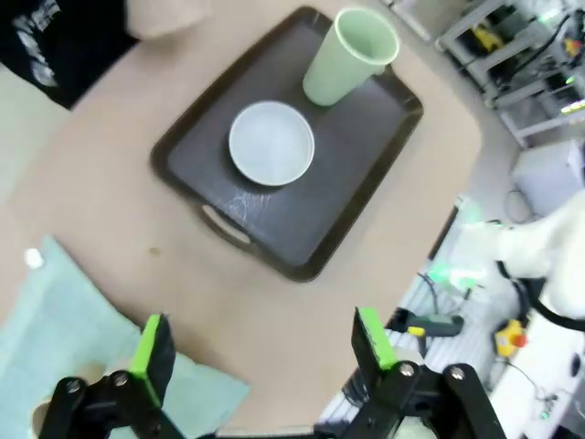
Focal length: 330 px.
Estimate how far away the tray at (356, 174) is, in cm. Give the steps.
True size ~ 28.7 cm
Edge pixels: (216, 80), (367, 201)
Apparent size = sqrt((367 - 216)**2 + (201 - 80)**2) = 193 px
Depth = focal length * true size / apparent size = 330 * 28.7 / 193 = 49.1 cm
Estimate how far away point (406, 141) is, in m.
0.51
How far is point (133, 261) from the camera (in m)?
0.42
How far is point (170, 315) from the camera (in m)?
0.43
